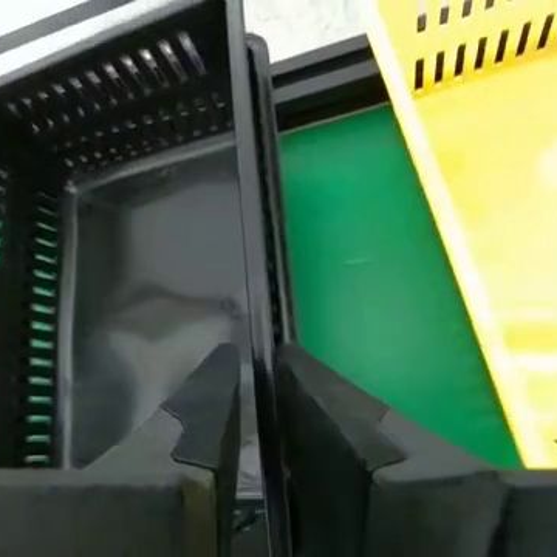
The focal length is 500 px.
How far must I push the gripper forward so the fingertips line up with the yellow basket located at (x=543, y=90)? 3.2 inches
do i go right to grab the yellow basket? Yes
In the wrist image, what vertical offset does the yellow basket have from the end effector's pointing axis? Up by 2.3 inches
